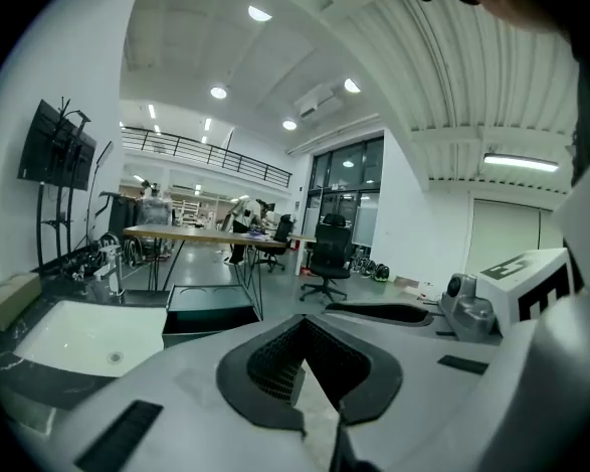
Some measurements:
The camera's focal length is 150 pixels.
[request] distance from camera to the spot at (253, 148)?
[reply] Approximately 6.06 m.
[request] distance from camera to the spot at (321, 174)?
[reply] Approximately 6.16 m.
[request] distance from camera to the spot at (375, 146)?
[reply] Approximately 4.39 m.
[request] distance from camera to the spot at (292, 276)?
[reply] Approximately 2.79 m.
